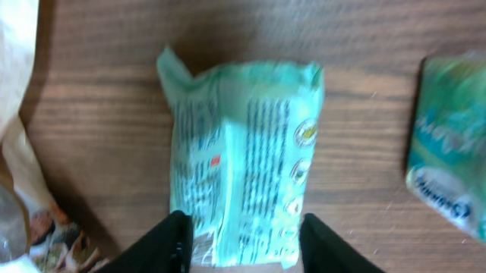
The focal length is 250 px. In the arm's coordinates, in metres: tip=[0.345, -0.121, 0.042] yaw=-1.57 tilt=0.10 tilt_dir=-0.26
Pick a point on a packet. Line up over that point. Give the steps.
Packet: at (247, 107)
Where the gripper would land: (240, 194)
Gap right in the picture ≈ 0.002 m
Gap up in the picture ≈ 0.042 m
Picture right, in the arm's axes = (cos(yaw), sin(yaw)) = (cos(-1.57), sin(-1.57)) = (0.001, -1.000)
Picture up, in the arm's axes = (-sin(yaw), cos(yaw)) = (1.000, 0.001)
Move = gap right * picture right + gap up * picture up = 0.002 * (0.001, -1.000) + 0.042 * (1.000, 0.001) = (0.042, -0.002) m
Target = tip + move = (0.345, -0.121) + (0.042, -0.002) = (0.387, -0.123) m
Distance to move = sqrt(0.042^2 + (-0.002)^2) = 0.042 m
Lined up already (within 0.02 m)? 0.042 >= 0.02, so no
